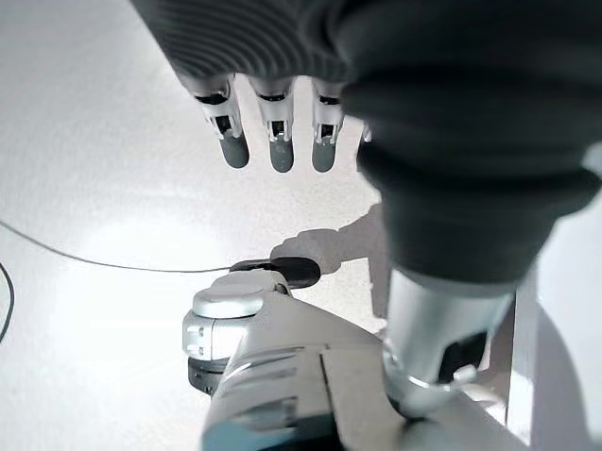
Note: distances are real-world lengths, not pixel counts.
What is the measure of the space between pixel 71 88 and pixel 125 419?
27.38 inches

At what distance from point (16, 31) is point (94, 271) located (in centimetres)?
51.6

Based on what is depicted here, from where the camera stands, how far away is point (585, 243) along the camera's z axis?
476 mm

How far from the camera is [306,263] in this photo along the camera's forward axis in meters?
0.624

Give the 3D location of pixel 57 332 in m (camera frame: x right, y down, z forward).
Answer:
(-0.504, 0.222, 0.575)

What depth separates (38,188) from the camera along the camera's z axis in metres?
0.587

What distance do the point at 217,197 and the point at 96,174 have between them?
244 mm

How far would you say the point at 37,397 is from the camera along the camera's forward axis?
0.568 meters

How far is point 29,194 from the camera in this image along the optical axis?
0.585 meters

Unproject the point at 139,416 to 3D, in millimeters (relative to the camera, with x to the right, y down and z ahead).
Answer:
(-344, 407, 580)

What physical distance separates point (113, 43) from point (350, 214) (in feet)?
2.019

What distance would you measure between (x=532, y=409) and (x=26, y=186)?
1.078m

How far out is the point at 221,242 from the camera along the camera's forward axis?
2.022ft

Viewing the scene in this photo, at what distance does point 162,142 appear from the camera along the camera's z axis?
2.035ft

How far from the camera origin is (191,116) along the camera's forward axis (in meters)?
0.633

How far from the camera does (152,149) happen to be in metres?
0.616

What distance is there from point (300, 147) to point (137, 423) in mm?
692

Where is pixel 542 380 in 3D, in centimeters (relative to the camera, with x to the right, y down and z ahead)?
(44.4, 28.6, 51.6)
